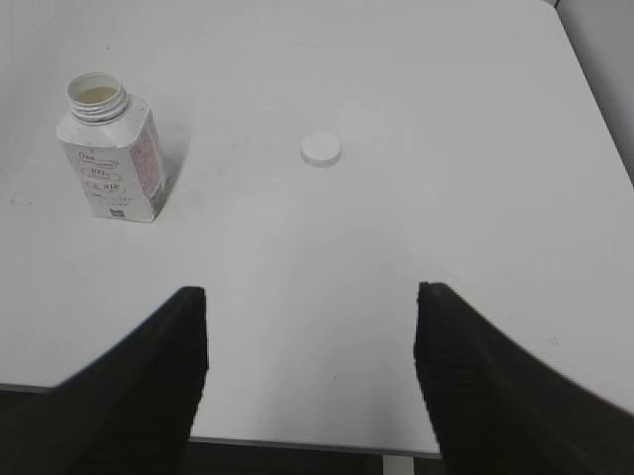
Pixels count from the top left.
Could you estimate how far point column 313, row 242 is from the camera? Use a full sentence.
Relative to the camera, point column 313, row 242 sits at a depth of 40.9 centimeters.

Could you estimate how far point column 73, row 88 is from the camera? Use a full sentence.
Measured from the camera, point column 73, row 88 is 33.5 centimeters away.

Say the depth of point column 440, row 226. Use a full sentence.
The photo places point column 440, row 226 at a depth of 42.6 centimeters.

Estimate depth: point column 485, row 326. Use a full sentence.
Point column 485, row 326 is at a depth of 9.7 centimeters.

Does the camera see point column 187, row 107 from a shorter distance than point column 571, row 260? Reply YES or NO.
NO

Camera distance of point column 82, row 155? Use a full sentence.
The distance from the camera to point column 82, row 155 comes out to 35.2 centimeters.

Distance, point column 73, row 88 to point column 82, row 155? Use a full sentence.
The segment joining point column 73, row 88 and point column 82, row 155 has a length of 4.7 centimeters.

